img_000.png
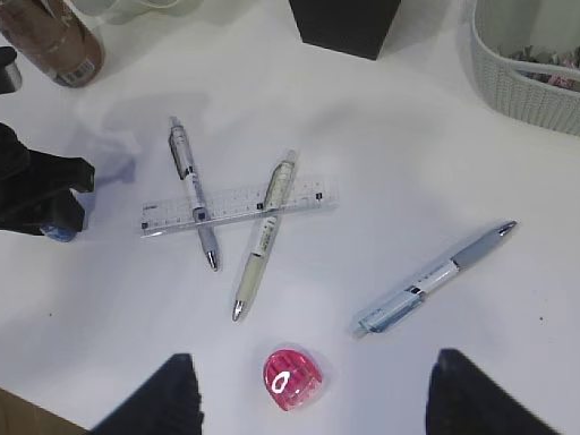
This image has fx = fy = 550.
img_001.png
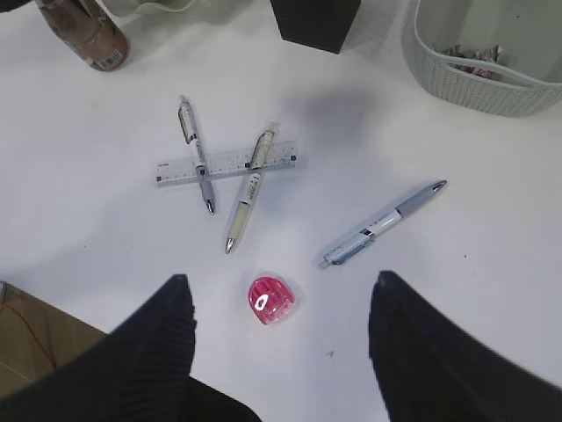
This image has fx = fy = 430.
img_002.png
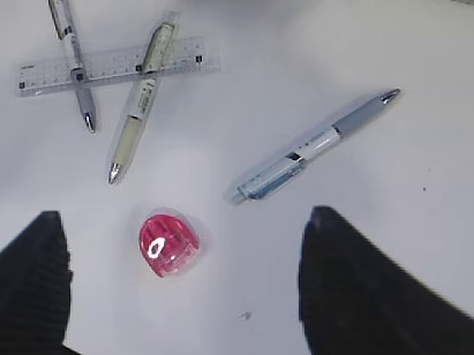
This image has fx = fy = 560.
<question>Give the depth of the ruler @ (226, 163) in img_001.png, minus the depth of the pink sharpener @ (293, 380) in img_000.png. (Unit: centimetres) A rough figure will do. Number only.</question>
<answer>6</answer>
